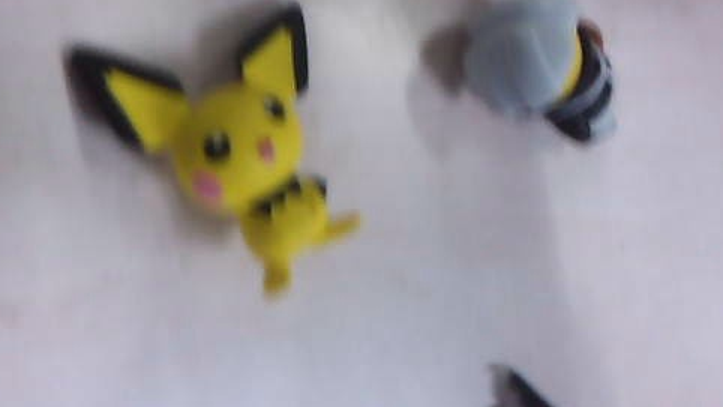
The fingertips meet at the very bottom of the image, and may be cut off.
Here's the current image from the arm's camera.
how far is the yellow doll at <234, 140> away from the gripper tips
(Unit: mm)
74 mm.
